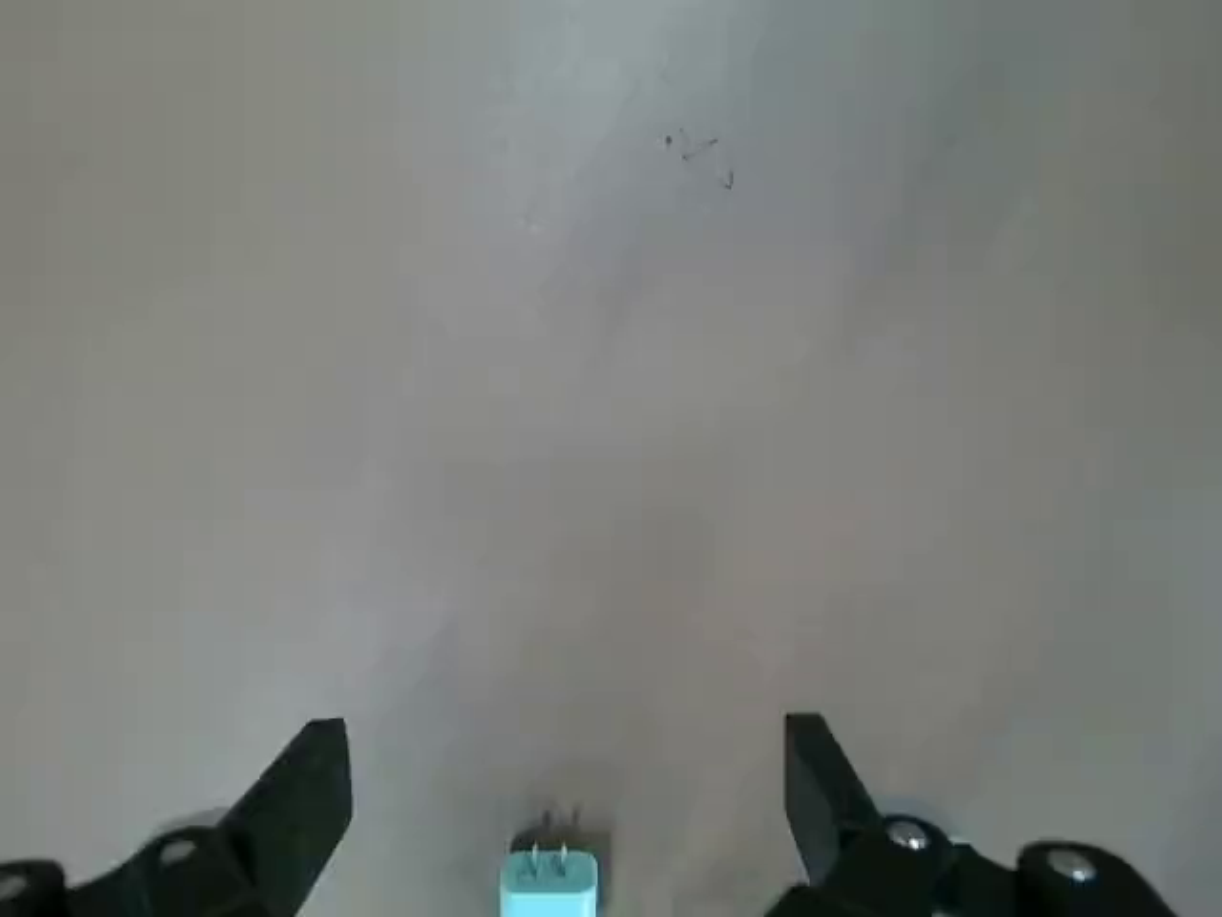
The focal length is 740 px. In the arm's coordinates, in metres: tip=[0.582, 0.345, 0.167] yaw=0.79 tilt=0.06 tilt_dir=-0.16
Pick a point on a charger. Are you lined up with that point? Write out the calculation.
Charger: at (556, 879)
Going straight down, the gripper lands at: (580, 528)
Offset right in the image: about -0.013 m
Offset up in the image: about -0.155 m
Image right, in the arm's axes = (cos(yaw), sin(yaw)) = (cos(0.79), sin(0.79)) = (0.704, 0.710)
Image up, in the arm's axes = (-sin(yaw), cos(yaw)) = (-0.710, 0.704)
Move = offset right * image right + offset up * image up = -0.013 * (0.704, 0.710) + (-0.155) * (-0.710, 0.704) = (0.101, -0.118) m
Goal = tip + move = (0.582, 0.345) + (0.101, -0.118) = (0.683, 0.227) m
Length of the move = sqrt(0.101^2 + (-0.118)^2) = 0.155 m
Lined up (within 0.02 m)? 0.155 >= 0.02, so no
